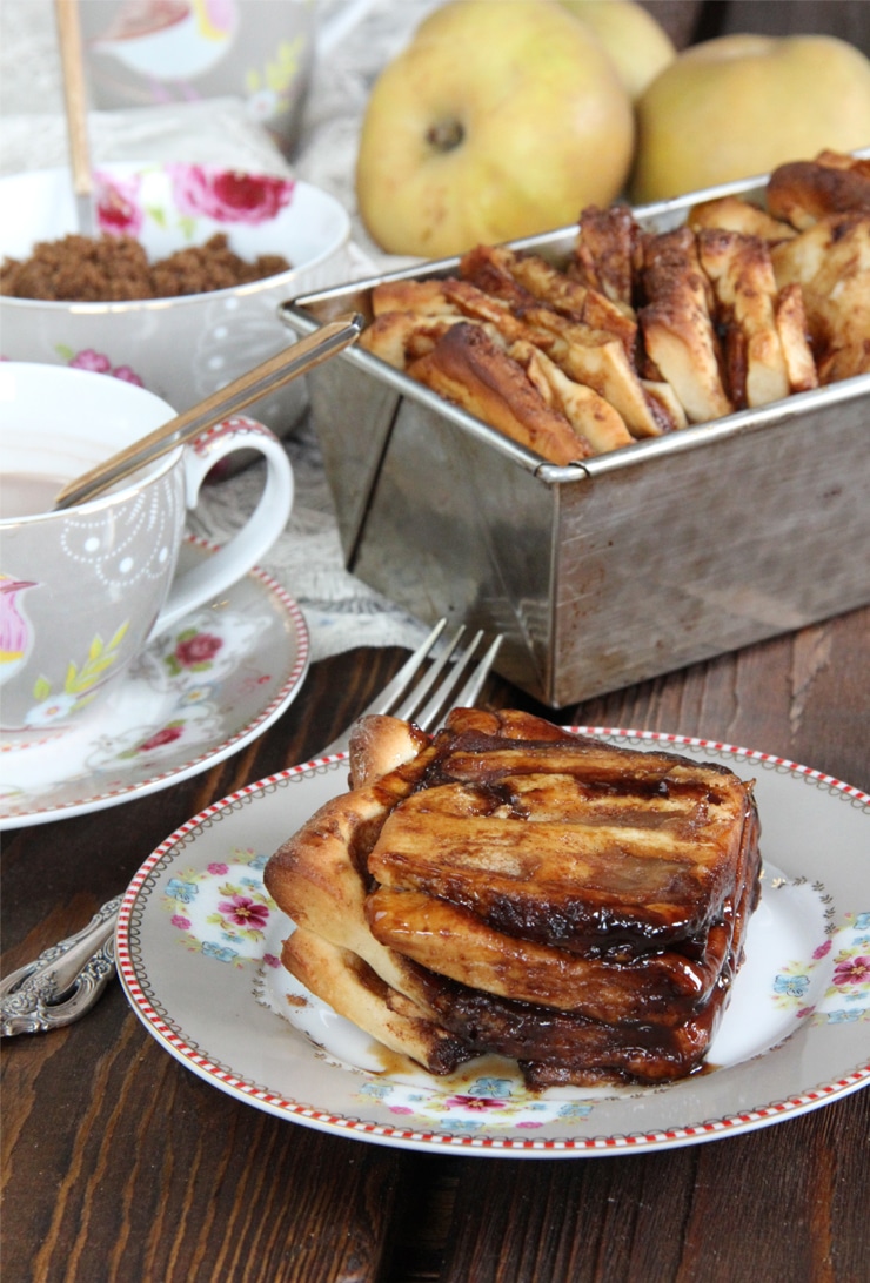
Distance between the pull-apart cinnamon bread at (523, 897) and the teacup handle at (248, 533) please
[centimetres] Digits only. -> 18
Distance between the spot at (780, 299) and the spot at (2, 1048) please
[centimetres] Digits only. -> 26
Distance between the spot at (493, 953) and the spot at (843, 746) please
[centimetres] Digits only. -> 15
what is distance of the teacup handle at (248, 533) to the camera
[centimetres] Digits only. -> 55
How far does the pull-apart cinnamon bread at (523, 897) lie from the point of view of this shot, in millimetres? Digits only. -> 397
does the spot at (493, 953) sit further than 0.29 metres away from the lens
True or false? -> true
